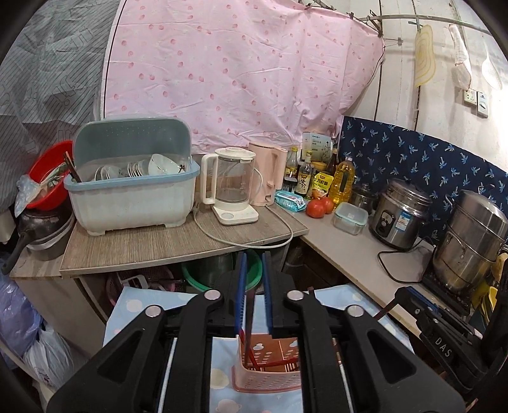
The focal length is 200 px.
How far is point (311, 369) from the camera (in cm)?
4.0
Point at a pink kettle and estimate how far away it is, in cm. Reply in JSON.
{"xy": [267, 175], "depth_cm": 73.9}
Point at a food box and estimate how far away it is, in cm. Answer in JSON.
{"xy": [349, 218], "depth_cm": 73.6}
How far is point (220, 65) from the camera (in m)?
0.61
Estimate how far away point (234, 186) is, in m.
0.64
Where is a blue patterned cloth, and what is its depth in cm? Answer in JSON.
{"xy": [135, 297], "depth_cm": 37.3}
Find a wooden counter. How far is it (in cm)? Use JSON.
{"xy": [159, 245], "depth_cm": 48.3}
